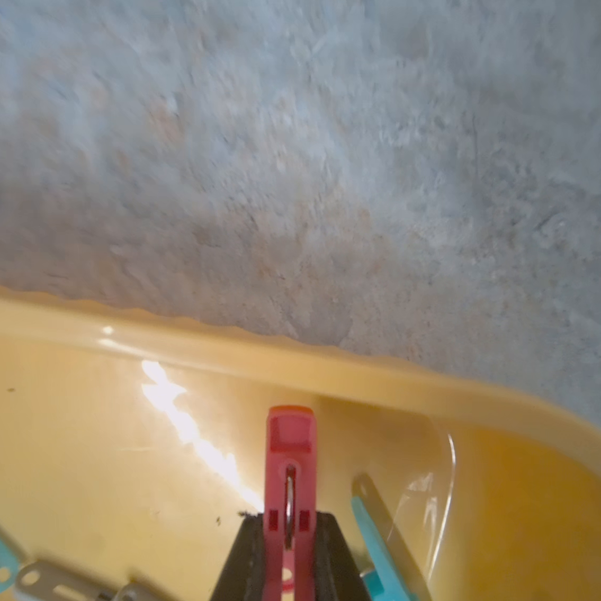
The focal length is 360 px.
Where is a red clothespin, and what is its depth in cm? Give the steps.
Pixel: (289, 491)
Endpoints: (264, 515), (316, 515)
Apparent size = 316 - 264 = 52 px
Real size ≈ 1.1 cm
Depth = focal length * real size / apparent size = 360 * 1.1 / 52 = 7.6 cm
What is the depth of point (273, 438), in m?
0.08
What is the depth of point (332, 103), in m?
0.11
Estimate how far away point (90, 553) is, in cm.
13.6
